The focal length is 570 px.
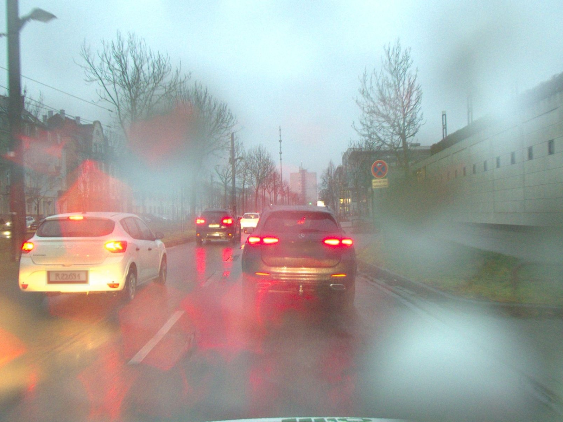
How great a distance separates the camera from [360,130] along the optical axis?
64.0ft

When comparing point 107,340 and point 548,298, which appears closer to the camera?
point 548,298

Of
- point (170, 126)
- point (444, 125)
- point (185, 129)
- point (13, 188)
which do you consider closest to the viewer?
point (13, 188)

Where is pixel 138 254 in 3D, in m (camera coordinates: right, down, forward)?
(-2.45, 0.71, 9.80)

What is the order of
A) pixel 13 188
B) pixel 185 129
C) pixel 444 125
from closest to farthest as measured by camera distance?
pixel 13 188 → pixel 444 125 → pixel 185 129

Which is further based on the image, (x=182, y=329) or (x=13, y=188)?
(x=13, y=188)

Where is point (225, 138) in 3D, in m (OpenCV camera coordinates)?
(-3.68, -4.58, 37.48)

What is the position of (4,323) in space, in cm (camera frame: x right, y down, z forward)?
(-404, 155, 840)

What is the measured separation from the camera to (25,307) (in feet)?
28.0

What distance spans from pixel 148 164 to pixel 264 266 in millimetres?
57779

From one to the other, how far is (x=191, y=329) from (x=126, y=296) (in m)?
1.56

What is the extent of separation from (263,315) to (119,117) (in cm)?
1784

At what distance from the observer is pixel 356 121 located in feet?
63.5

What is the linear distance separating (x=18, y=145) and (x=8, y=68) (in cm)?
393

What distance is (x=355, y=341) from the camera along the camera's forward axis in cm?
821

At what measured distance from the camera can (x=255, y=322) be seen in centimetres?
822

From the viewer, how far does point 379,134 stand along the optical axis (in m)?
19.4

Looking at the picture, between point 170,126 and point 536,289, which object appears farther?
point 170,126

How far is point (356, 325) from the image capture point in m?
8.23

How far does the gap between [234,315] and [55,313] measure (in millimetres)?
2635

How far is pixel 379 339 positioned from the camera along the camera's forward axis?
26.7 ft

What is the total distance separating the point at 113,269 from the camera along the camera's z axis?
864 centimetres

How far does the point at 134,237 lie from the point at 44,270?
4.46ft
